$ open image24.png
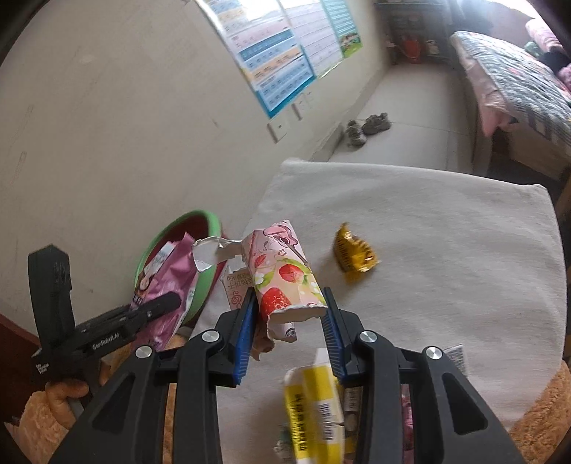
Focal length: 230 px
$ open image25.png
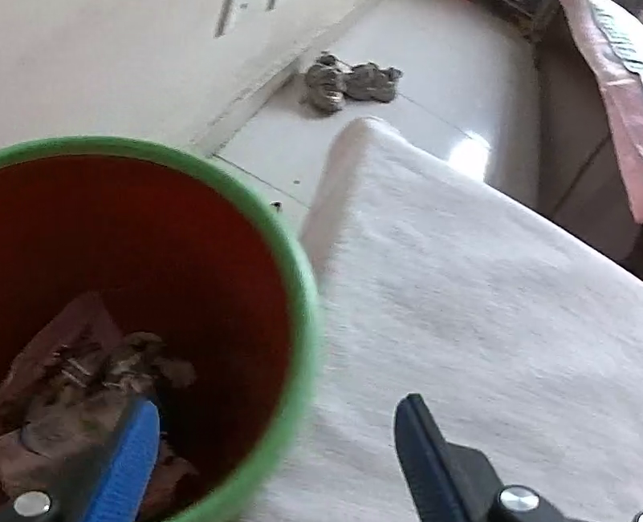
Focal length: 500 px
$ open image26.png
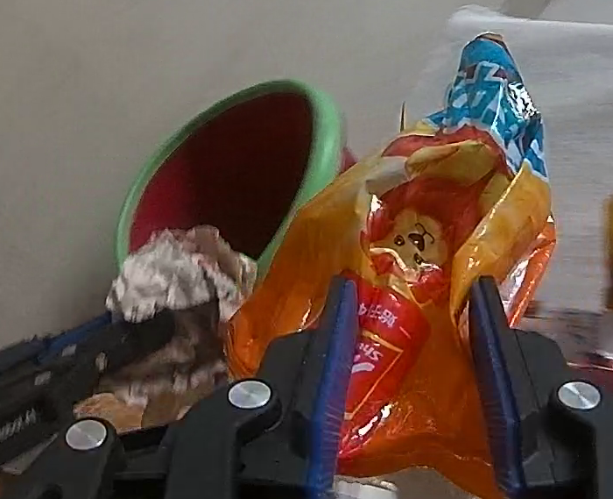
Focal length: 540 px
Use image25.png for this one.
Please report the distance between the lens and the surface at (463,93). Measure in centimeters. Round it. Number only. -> 151
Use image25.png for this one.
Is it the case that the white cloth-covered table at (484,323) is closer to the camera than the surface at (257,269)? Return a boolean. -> False
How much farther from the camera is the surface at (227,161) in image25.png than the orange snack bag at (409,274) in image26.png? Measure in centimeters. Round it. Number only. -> 86
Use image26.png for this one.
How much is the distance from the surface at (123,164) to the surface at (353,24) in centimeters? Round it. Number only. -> 38
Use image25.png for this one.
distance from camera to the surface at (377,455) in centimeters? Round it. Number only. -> 25
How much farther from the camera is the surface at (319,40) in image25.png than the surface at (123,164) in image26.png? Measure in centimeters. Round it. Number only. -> 66
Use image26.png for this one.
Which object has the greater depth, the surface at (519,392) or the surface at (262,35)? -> surface at (262,35)
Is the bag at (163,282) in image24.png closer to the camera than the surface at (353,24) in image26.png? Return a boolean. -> True
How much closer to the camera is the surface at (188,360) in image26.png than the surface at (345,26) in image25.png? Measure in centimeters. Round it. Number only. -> 122
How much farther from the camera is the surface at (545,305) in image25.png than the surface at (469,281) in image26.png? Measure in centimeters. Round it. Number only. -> 25
